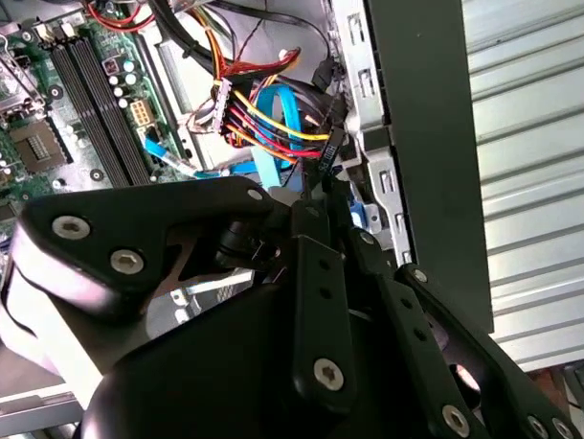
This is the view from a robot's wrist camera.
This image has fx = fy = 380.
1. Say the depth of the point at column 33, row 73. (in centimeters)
Maybe 31.0 cm.
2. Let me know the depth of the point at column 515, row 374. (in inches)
It's roughly 3.7 in from the lens.
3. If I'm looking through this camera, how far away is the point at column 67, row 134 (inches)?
13.0 in from the camera.
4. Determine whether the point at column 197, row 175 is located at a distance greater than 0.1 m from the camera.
yes
